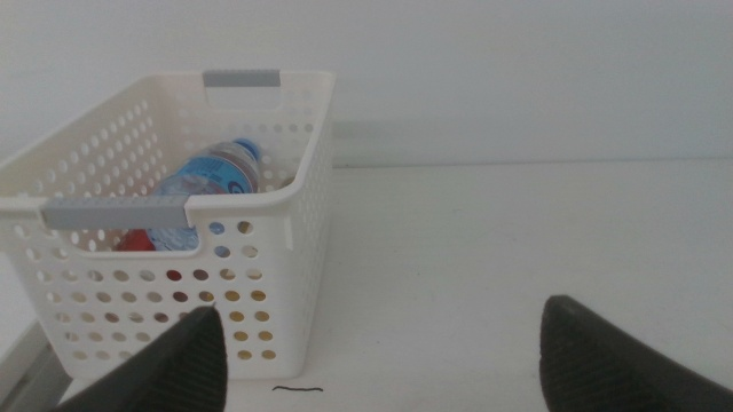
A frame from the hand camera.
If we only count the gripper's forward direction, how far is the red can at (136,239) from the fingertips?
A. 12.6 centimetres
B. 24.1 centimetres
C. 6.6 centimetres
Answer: B
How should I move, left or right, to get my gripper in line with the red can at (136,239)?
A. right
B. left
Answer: B
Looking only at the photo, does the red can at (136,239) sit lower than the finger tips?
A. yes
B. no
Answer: B
